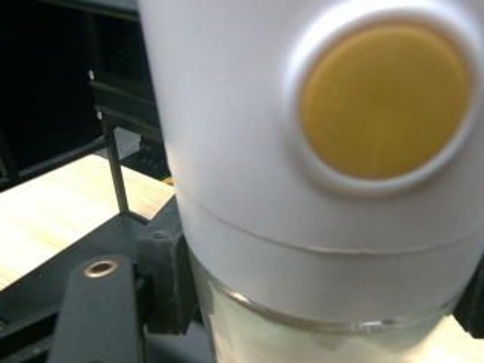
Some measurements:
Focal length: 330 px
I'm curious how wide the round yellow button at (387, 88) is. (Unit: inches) It's about 0.8 in across.
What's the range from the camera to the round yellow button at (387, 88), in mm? 39 mm or so.
